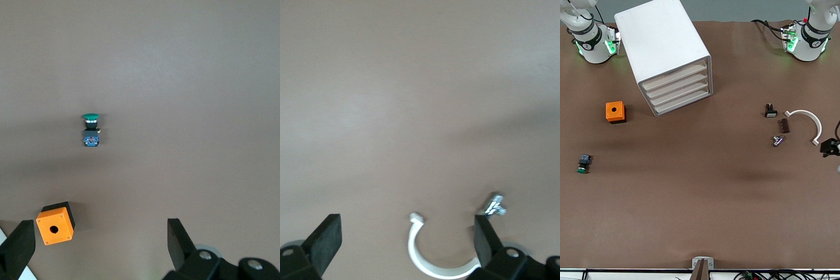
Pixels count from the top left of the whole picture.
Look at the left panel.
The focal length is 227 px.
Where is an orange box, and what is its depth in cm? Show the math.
Location: (55, 224)
Edge pixels: (51, 208), (59, 242)
Size in the image = sqrt((59 - 51)^2 + (242 - 208)^2) = 35 px
Actual size ≈ 9.0 cm
Distance = focal length * actual size / size in the image = 227 * 9.0 / 35 = 58.4 cm
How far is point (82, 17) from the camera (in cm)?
51.5
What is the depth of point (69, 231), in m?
0.575
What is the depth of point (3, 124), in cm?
56.8
